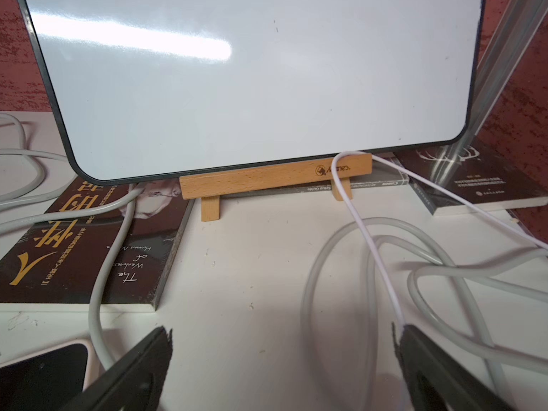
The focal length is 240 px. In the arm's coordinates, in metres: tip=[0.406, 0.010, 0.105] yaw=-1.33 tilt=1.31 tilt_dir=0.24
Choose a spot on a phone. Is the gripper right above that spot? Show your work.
Phone: pixel (21, 389)
Going straight down, the gripper lands at: (283, 400)
Error right in the picture ≈ -0.166 m
Error up in the picture ≈ 0.002 m
Picture right, in the arm's axes = (cos(yaw), sin(yaw)) = (cos(-1.33), sin(-1.33)) = (0.238, -0.971)
Picture up, in the arm's axes = (-sin(yaw), cos(yaw)) = (0.971, 0.238)
Move = error right × picture right + error up × picture up = -0.166 × (0.238, -0.971) + 0.002 × (0.971, 0.238) = (-0.038, 0.162) m
Target = tip + move = (0.406, 0.010) + (-0.038, 0.162) = (0.368, 0.172) m
Length of the move = √((-0.038)² + 0.162²) = 0.166 m
Lined up (within 0.02 m)? 0.166 ≥ 0.02, so no
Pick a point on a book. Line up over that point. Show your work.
Book: pixel (42, 277)
Going straight down, the gripper lands at: (283, 400)
Error right in the picture ≈ -0.200 m
Error up in the picture ≈ 0.073 m
Picture right, in the arm's axes = (cos(yaw), sin(yaw)) = (cos(-1.33), sin(-1.33)) = (0.238, -0.971)
Picture up, in the arm's axes = (-sin(yaw), cos(yaw)) = (0.971, 0.238)
Move = error right × picture right + error up × picture up = -0.200 × (0.238, -0.971) + 0.073 × (0.971, 0.238) = (0.023, 0.212) m
Target = tip + move = (0.406, 0.010) + (0.023, 0.212) = (0.429, 0.222) m
Length of the move = √(0.023² + 0.212²) = 0.213 m
Lined up before moving (within 0.02 m)? 0.213 ≥ 0.02, so no
